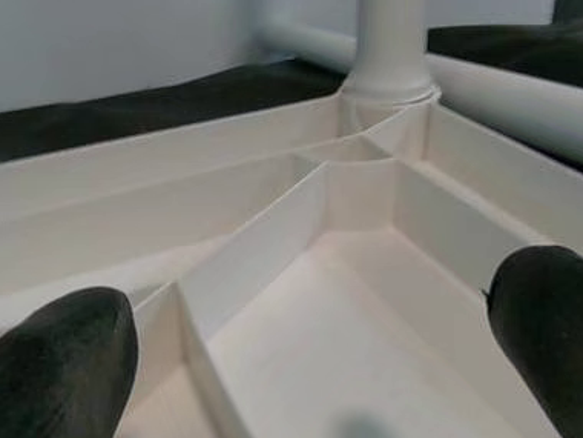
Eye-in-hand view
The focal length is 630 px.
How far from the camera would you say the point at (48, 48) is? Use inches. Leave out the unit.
19.8

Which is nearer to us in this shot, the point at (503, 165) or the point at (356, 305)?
point at (356, 305)

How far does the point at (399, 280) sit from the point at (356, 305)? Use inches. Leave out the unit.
1.0

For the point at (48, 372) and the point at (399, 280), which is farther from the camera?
point at (399, 280)

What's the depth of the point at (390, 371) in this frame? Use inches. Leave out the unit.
8.5

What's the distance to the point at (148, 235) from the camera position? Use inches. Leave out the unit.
10.5

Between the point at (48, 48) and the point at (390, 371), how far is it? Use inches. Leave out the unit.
16.5

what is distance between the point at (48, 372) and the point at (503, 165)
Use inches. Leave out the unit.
10.8

